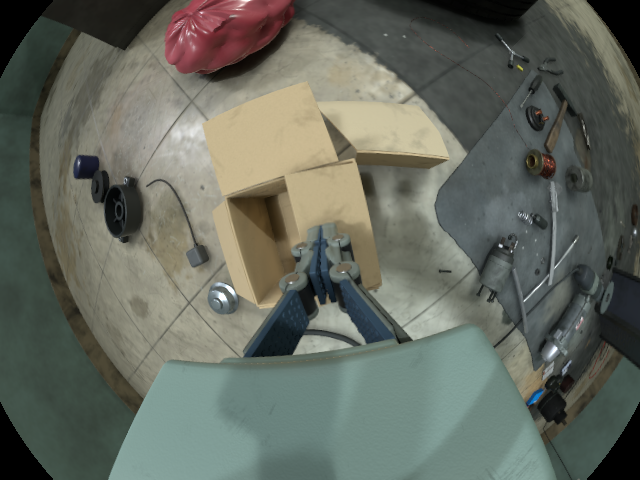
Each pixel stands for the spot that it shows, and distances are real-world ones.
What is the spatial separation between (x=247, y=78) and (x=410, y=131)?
0.299 metres

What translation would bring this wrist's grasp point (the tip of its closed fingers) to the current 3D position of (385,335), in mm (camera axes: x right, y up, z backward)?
(18, -27, 105)

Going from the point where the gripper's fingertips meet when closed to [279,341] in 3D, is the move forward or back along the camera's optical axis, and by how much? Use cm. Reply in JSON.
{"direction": "back", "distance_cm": 8.3}

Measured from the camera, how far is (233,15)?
17.9 cm

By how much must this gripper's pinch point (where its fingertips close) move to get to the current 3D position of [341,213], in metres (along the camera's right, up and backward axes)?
(0.016, 0.029, -0.027)

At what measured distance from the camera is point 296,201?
0.600 feet

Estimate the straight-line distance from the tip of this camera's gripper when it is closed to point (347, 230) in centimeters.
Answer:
4.0

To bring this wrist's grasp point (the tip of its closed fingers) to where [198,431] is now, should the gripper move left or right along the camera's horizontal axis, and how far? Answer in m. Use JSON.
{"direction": "left", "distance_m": 0.030}

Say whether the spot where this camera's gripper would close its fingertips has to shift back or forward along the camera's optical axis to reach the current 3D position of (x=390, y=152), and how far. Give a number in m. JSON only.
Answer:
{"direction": "forward", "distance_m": 0.064}

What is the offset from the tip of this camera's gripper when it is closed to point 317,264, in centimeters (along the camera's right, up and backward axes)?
(-0.5, -0.9, 4.5)

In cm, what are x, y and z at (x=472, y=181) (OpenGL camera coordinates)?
(25.2, 9.7, -28.7)

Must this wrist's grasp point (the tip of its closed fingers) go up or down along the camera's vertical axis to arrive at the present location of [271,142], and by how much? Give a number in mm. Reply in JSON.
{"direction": "up", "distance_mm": 101}

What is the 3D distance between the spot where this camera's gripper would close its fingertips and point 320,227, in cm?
1.7

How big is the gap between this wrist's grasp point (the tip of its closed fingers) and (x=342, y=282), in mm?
72

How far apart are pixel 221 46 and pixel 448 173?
422 mm

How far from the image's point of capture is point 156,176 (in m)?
0.356

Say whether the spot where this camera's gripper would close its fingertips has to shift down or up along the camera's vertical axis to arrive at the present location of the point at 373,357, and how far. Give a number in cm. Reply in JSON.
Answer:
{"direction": "down", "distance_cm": 2.0}

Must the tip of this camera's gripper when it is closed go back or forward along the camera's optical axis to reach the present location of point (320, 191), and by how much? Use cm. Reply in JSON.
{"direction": "forward", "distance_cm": 1.9}

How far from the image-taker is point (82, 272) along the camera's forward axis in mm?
475

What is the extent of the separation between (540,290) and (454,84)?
47.1cm
